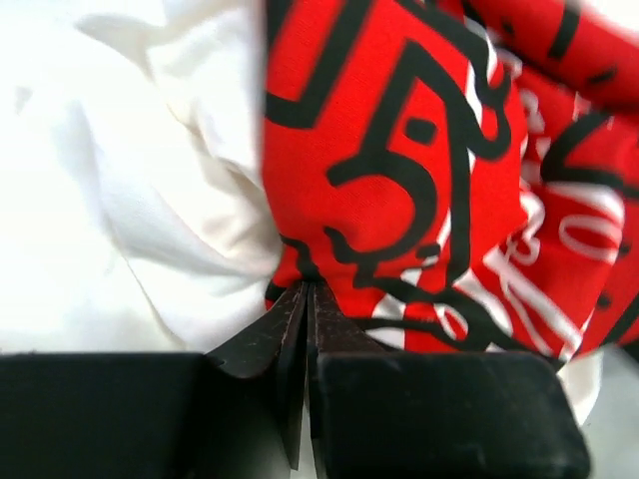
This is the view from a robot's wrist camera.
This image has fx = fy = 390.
more distant: the spot at (x=435, y=88) or the spot at (x=538, y=337) ... the spot at (x=538, y=337)
the spot at (x=143, y=232) camera distance ... 14.7 centimetres
distance from camera to the spot at (x=415, y=296) ... 14.7 centimetres
spatial distance the spot at (x=8, y=264) to the spot at (x=164, y=266) ... 5.3 centimetres
3D distance between the spot at (x=143, y=232) and the spot at (x=538, y=337) ... 15.4 centimetres
est. distance the spot at (x=305, y=302) to the spot at (x=435, y=88) ... 7.7 centimetres
